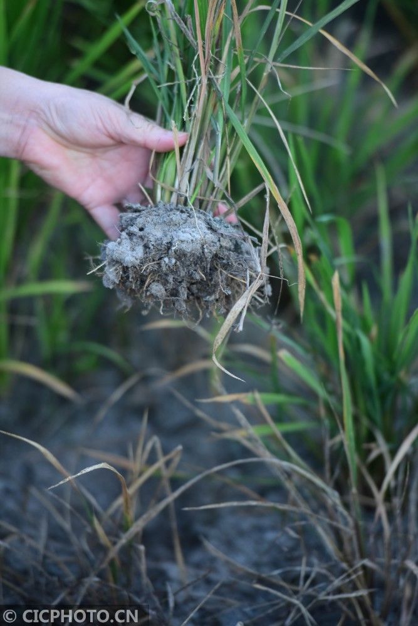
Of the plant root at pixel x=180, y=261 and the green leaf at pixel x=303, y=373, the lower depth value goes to the plant root.
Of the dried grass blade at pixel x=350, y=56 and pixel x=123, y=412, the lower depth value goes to the dried grass blade at pixel x=350, y=56.
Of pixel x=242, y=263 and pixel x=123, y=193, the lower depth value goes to pixel x=242, y=263.
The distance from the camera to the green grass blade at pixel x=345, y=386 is 87.5 centimeters.
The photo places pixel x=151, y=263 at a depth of 78.7 centimeters.
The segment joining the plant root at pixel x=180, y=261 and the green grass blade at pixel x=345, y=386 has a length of 21.3 centimeters.
